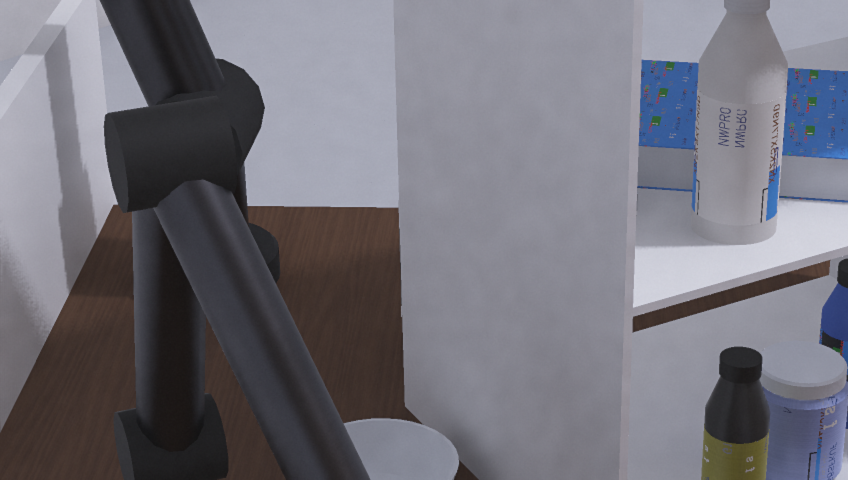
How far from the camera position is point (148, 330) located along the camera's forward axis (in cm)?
120.3

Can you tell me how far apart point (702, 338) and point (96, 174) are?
62.4cm

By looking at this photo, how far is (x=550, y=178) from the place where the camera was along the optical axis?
49.20 inches

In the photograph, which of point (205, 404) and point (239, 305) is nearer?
point (239, 305)

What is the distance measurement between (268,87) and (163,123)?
9.327 ft

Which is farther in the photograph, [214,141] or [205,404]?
[205,404]

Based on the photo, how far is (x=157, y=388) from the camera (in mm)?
1237

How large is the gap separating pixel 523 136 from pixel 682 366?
40.4 centimetres

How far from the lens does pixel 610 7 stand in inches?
44.65

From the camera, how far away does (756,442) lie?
133.6cm

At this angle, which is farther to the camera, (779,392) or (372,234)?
(372,234)

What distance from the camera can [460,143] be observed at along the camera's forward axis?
1.358 meters

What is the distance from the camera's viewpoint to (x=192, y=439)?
1.281 metres

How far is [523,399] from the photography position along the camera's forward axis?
1.362 metres

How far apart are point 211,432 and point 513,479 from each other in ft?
0.814

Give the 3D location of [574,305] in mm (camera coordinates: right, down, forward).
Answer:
(101, 44, 1260)

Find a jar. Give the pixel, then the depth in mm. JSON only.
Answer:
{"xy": [804, 410], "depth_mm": 1393}

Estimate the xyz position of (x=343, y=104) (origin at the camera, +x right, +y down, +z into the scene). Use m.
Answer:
(-0.165, -0.277, 3.837)
